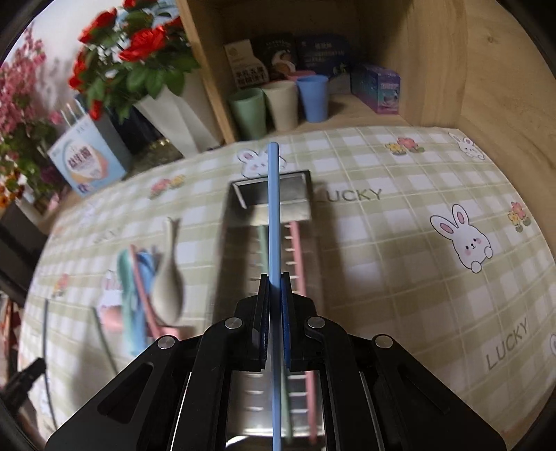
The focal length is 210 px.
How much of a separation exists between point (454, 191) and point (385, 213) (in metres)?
0.134

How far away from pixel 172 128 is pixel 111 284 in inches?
12.25

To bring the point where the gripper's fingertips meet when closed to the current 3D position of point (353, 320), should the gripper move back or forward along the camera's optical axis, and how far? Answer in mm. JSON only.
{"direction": "forward", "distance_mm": 38}

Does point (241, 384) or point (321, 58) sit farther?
point (321, 58)

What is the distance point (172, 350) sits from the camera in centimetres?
6.1

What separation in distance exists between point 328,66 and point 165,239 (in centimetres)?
61.2

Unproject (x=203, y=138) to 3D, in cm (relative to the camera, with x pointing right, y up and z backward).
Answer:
(-14.8, 19.4, -40.6)

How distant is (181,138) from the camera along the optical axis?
15.31 inches

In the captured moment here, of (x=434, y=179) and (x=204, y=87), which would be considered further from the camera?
(x=204, y=87)

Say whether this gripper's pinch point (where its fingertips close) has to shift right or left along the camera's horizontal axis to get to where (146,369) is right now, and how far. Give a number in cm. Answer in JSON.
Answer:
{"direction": "left", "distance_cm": 4.5}

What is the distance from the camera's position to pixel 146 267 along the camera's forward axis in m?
0.229

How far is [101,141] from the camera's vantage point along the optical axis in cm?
40.6

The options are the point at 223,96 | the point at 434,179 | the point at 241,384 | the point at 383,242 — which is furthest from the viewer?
the point at 223,96

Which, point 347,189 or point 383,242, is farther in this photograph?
point 347,189

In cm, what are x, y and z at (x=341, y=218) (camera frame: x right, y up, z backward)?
(7.6, 1.4, -23.8)

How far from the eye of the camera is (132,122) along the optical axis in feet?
1.637

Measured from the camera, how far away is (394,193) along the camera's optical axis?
0.246 meters

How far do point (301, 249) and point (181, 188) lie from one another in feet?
0.782

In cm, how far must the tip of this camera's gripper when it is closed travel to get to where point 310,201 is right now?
10.7

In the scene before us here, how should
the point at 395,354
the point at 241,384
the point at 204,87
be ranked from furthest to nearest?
the point at 204,87 > the point at 241,384 > the point at 395,354

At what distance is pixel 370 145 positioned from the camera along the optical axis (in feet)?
1.045

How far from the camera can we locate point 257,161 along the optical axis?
34.0 centimetres

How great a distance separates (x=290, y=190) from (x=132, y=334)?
247 mm

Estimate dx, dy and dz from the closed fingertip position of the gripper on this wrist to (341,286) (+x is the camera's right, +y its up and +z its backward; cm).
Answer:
(6.2, -1.6, -6.1)

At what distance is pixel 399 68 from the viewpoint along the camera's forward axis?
13.06 inches

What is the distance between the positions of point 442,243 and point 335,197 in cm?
14.5

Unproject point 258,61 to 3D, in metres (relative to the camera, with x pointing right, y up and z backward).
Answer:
(-0.039, 0.421, -0.414)
